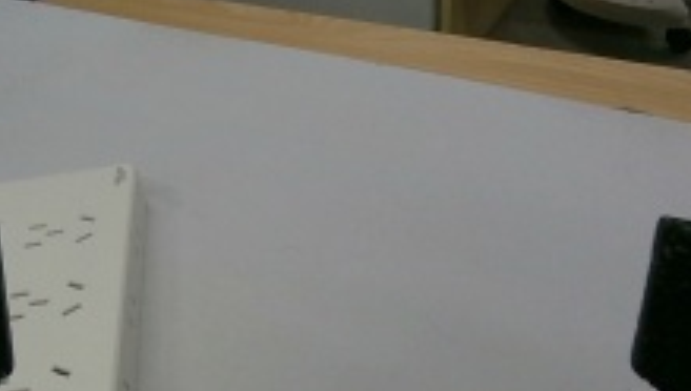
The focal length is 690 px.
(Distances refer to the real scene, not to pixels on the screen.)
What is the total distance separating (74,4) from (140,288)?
1.464 feet

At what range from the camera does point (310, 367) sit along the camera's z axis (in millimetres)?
262

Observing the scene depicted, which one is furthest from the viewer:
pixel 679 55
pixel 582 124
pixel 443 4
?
pixel 679 55

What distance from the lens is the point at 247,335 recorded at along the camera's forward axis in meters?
0.275

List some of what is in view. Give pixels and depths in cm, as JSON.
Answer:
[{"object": "power strip", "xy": [52, 373], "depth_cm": 23.2}]

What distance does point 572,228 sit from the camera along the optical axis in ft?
1.053

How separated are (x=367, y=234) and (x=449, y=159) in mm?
74

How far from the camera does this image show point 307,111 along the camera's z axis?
41.4 centimetres

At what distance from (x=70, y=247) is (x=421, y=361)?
6.05 inches

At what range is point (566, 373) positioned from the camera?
257 millimetres

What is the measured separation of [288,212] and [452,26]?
4.444ft

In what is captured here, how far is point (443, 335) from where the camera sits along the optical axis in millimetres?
273

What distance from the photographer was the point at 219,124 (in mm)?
408

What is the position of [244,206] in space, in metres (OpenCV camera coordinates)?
(-0.052, 0.006, 0.344)

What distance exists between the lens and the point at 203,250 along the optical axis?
31.8 centimetres

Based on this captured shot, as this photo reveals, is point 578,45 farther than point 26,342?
Yes

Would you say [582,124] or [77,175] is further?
[582,124]

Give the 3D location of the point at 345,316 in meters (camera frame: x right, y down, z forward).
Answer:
(-0.001, 0.050, 0.282)
